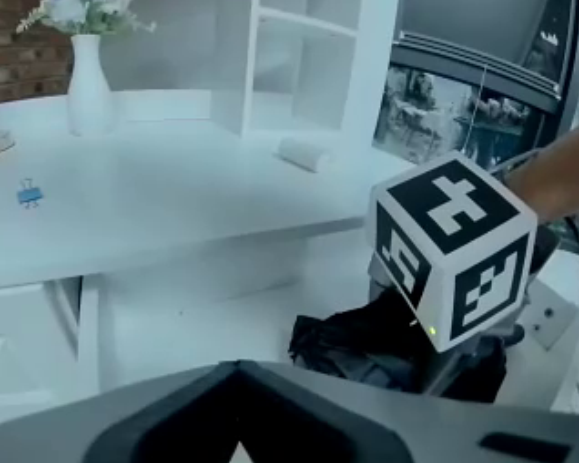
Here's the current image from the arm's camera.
Query: Which object, the surface at 250,152 or the surface at 232,137, has more distance to the camera? Reply in plain English.
Result: The surface at 232,137, I'd say.
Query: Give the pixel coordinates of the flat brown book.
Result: I can't spot any flat brown book.
Query: From where this photo was taken, how far away is the blue clip? Reply in plain English.
Result: That's 0.207 metres.
